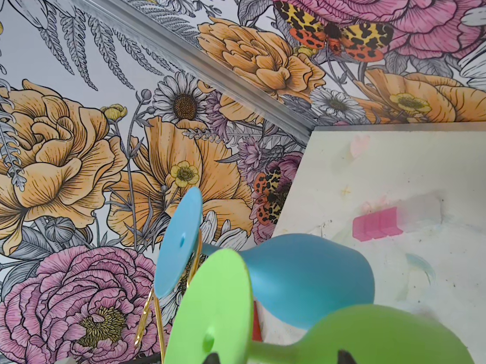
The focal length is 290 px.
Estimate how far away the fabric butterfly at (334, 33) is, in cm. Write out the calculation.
Real size ≈ 13.9 cm
Edges: (289, 24), (387, 45)
Size in pixels = √((387 - 289)² + (45 - 24)²) = 100 px
Distance from the camera = focal length × real size / size in pixels = 290 × 13.9 / 100 = 40.3 cm
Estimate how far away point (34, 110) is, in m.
0.546
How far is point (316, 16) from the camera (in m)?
0.376
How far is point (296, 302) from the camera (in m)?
0.243
